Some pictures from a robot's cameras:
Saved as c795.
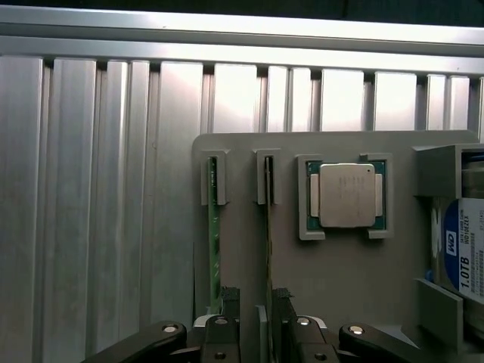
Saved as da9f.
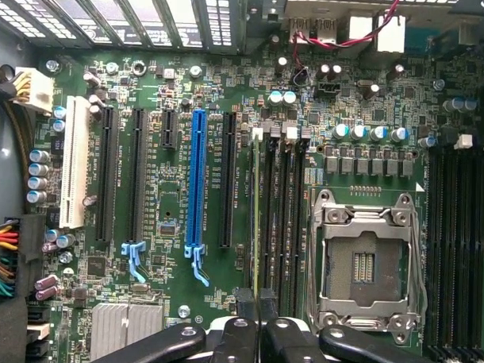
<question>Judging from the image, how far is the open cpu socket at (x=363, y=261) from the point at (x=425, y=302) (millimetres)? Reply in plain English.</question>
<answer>Straight-line distance, the open cpu socket at (x=363, y=261) to the point at (x=425, y=302): 49 mm.</answer>
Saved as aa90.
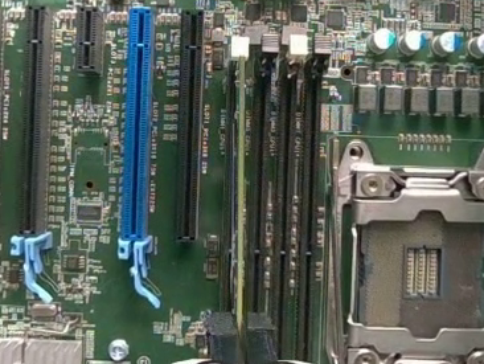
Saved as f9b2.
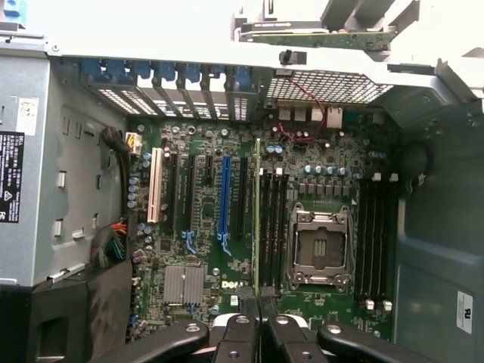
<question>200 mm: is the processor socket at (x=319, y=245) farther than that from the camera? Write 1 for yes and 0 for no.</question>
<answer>1</answer>
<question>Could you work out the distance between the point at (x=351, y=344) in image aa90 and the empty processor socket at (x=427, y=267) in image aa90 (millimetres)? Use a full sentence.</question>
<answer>The segment joining the point at (x=351, y=344) in image aa90 and the empty processor socket at (x=427, y=267) in image aa90 has a length of 43 mm.</answer>
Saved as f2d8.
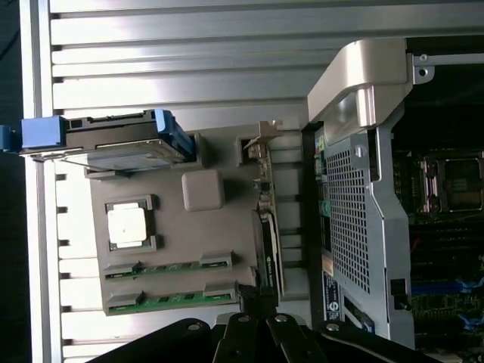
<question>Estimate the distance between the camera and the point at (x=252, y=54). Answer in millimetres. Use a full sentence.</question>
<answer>Seen from the camera, the point at (x=252, y=54) lies at a depth of 367 mm.</answer>
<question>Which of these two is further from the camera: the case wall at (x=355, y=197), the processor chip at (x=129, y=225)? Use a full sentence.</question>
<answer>Between the case wall at (x=355, y=197) and the processor chip at (x=129, y=225), the one lying at greater depth is the processor chip.</answer>
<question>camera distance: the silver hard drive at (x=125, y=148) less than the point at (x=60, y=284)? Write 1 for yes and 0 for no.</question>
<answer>1</answer>
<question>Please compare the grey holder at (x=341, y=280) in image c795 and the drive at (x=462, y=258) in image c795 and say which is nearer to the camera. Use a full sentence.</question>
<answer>Of the grey holder at (x=341, y=280) in image c795 and the drive at (x=462, y=258) in image c795, the shallower in depth is the drive.</answer>
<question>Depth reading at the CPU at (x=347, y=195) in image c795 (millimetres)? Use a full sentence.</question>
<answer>Looking through the camera, the CPU at (x=347, y=195) in image c795 is about 198 mm away.</answer>
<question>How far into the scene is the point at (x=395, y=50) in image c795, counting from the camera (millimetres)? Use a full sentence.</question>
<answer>The point at (x=395, y=50) in image c795 is at a depth of 223 mm.</answer>
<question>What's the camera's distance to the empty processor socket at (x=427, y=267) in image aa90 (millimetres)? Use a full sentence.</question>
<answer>The z-distance from the camera to the empty processor socket at (x=427, y=267) in image aa90 is 216 mm.</answer>
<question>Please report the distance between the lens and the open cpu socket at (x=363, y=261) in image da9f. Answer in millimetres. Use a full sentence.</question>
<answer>The z-distance from the camera to the open cpu socket at (x=363, y=261) in image da9f is 212 mm.</answer>
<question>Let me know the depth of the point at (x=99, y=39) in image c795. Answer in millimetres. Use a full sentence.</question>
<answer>Looking through the camera, the point at (x=99, y=39) in image c795 is about 221 mm away.</answer>
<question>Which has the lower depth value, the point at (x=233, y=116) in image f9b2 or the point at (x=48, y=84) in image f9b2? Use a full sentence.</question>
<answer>Looking at the point at (x=233, y=116) in image f9b2 and the point at (x=48, y=84) in image f9b2, what sits nearer the lens is the point at (x=48, y=84) in image f9b2.</answer>
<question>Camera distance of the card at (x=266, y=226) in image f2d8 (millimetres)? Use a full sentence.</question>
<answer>The card at (x=266, y=226) in image f2d8 lies at roughly 277 mm from the camera.</answer>
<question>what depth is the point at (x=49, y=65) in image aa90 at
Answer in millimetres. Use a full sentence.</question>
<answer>The distance from the camera to the point at (x=49, y=65) in image aa90 comes out to 200 mm.</answer>
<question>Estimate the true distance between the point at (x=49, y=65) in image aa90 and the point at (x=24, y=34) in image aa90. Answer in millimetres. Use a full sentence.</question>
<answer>The segment joining the point at (x=49, y=65) in image aa90 and the point at (x=24, y=34) in image aa90 has a length of 18 mm.</answer>
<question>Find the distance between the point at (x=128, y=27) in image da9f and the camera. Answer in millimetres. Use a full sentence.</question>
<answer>Relative to the camera, the point at (x=128, y=27) in image da9f sits at a depth of 188 mm.</answer>
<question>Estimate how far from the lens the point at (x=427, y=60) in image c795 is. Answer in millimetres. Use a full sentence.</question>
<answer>From where the picture was taken, the point at (x=427, y=60) in image c795 is about 221 mm away.</answer>
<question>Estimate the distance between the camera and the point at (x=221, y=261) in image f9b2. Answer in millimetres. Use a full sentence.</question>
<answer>Looking through the camera, the point at (x=221, y=261) in image f9b2 is about 352 mm away.</answer>
